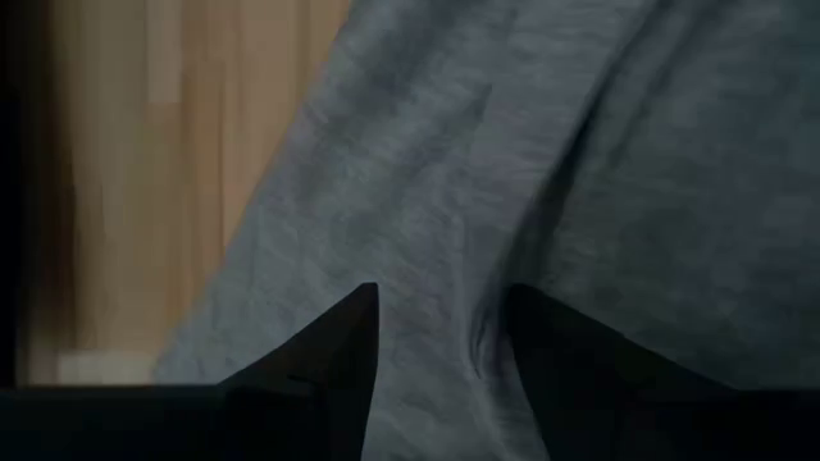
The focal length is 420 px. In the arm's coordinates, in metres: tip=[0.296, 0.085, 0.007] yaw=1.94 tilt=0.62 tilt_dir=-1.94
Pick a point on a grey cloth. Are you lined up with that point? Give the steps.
Grey cloth: at (559, 145)
Going straight down, the gripper lands at: (456, 305)
Error right in the image ≈ 0.028 m
Error up in the image ≈ 0.041 m
Image right, in the arm's axes = (cos(yaw), sin(yaw)) = (cos(1.94), sin(1.94)) = (-0.361, 0.933)
Image up, in the arm's axes = (-sin(yaw), cos(yaw)) = (-0.933, -0.361)
Move = error right × image right + error up × image up = 0.028 × (-0.361, 0.933) + 0.041 × (-0.933, -0.361) = (-0.048, 0.011) m
Goal = tip + move = (0.296, 0.085) + (-0.048, 0.011) = (0.248, 0.096) m
Distance to move = √((-0.048)² + 0.011²) = 0.049 m
Lined up (within 0.02 m)? 0.049 ≥ 0.02, so no
